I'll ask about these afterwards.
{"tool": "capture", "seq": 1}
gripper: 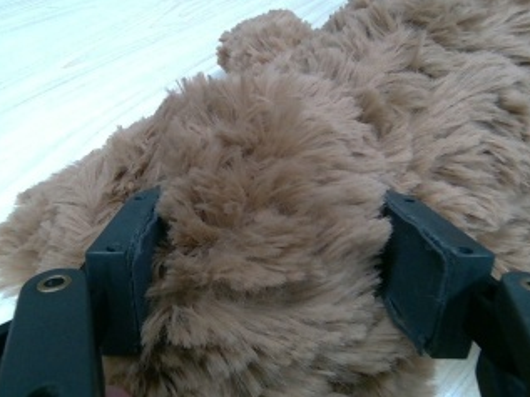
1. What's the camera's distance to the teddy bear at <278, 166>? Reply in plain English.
The teddy bear at <278, 166> lies at roughly 8.6 cm from the camera.
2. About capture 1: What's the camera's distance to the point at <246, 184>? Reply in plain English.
The distance from the camera to the point at <246, 184> is 8.4 cm.
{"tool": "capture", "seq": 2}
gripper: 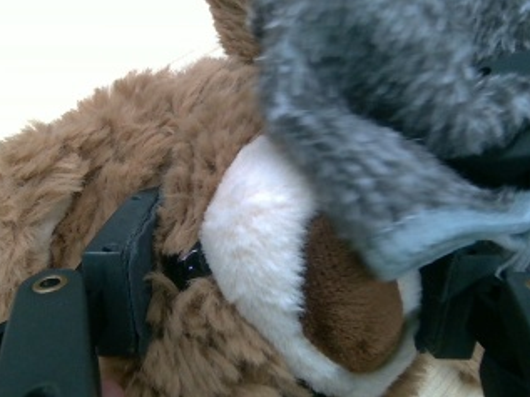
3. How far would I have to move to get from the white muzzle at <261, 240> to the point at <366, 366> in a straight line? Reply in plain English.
The distance of the white muzzle at <261, 240> from the point at <366, 366> is about 3.3 cm.
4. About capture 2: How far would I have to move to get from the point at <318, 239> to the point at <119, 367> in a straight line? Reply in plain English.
In the real scene, the point at <318, 239> and the point at <119, 367> are separated by 5.3 cm, point to point.
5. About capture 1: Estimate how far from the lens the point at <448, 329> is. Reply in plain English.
As far as I can tell, the point at <448, 329> is 7.4 cm from the camera.
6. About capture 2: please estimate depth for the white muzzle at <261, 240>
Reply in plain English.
The camera depth at the white muzzle at <261, 240> is 7.6 cm.
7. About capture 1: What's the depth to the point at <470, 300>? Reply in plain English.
The image puts the point at <470, 300> at a depth of 7.2 cm.
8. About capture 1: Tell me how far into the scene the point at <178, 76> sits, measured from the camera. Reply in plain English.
The camera sees the point at <178, 76> at a depth of 24.7 cm.
